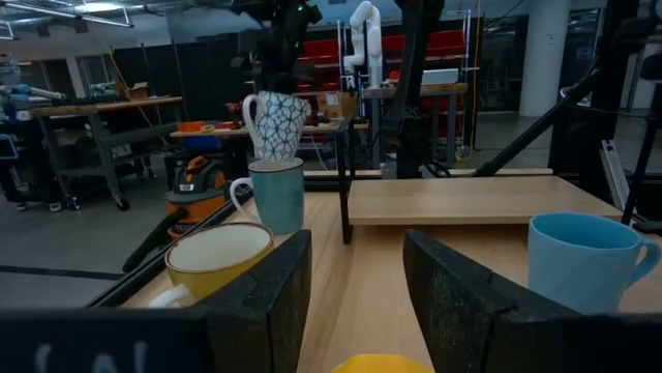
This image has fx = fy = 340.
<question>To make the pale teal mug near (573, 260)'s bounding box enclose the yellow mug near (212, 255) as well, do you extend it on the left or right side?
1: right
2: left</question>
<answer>2</answer>
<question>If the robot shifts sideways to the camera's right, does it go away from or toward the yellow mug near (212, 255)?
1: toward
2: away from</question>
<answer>2</answer>
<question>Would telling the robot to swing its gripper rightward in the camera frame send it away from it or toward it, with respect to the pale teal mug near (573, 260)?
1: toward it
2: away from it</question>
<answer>1</answer>
